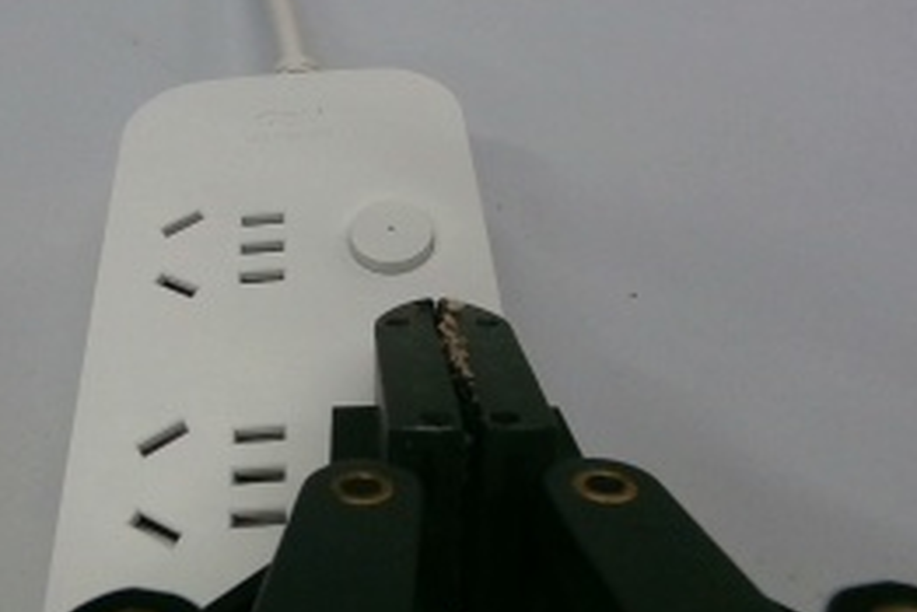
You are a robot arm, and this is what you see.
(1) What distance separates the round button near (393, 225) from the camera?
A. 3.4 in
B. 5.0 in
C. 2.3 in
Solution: B
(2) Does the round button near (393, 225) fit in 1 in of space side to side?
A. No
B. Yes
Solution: B
